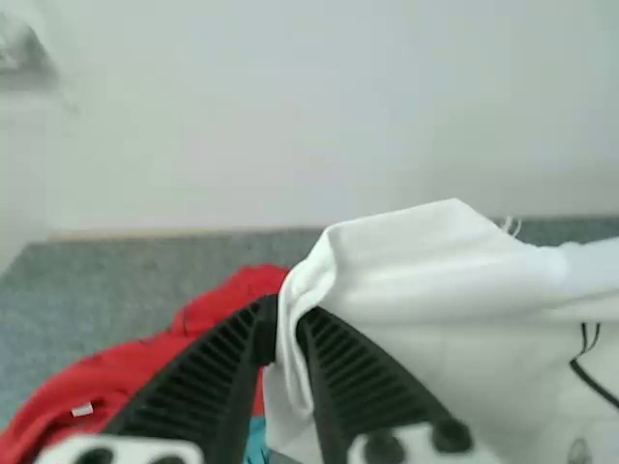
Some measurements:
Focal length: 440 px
Seen from the camera, of the spot at (110, 308) and the red shirt at (145, 366) the further one is the spot at (110, 308).
The distance from the camera to the spot at (445, 71) is 41.2 centimeters.
Of the spot at (227, 386) and the spot at (503, 184), nearest the camera position is the spot at (227, 386).
From where the picture was taken, the spot at (151, 357) is about 40.6 centimeters away.
The spot at (389, 366) lies at roughly 9.8 centimeters from the camera.
Looking through the camera, the spot at (181, 93) is about 45.2 centimeters away.
